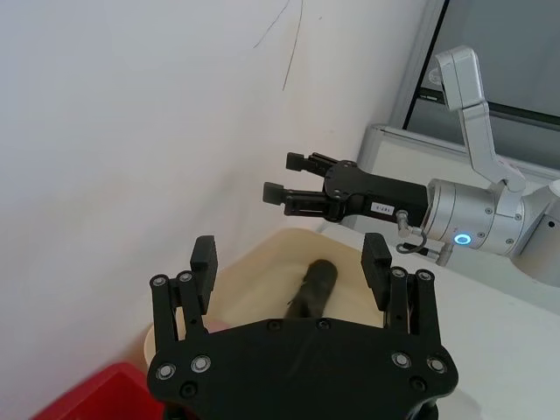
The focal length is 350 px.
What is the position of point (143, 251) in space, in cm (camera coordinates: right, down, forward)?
(-11.8, 3.5, 29.7)

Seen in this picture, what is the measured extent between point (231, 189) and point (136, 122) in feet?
0.566

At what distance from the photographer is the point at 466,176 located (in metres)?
0.780

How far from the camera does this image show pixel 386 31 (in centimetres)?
65.9

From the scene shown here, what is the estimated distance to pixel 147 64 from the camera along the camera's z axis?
0.229 m

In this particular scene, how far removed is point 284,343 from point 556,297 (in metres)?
0.930

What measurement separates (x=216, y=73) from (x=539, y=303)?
2.920 ft

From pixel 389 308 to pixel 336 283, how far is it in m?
0.497

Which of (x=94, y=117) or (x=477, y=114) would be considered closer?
(x=94, y=117)

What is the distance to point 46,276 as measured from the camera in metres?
0.221

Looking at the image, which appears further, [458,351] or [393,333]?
[458,351]

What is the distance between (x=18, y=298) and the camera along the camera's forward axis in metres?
0.209

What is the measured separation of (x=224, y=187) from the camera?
384 mm

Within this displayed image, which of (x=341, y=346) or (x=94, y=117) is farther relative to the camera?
(x=94, y=117)

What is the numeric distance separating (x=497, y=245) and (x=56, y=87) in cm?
34.0

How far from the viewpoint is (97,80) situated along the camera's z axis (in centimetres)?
20.3

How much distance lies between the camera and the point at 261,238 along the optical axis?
54.6 centimetres

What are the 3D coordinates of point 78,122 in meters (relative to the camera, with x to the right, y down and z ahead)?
(-0.119, -0.052, 0.203)

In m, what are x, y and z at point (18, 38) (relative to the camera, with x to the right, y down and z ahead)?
(-0.124, -0.082, 0.162)

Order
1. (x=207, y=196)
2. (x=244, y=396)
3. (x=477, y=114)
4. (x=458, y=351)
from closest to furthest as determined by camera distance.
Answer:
(x=244, y=396) → (x=477, y=114) → (x=207, y=196) → (x=458, y=351)

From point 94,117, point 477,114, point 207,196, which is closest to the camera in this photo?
point 94,117

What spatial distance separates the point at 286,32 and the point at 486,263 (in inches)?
28.83

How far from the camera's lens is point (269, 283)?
0.581 meters
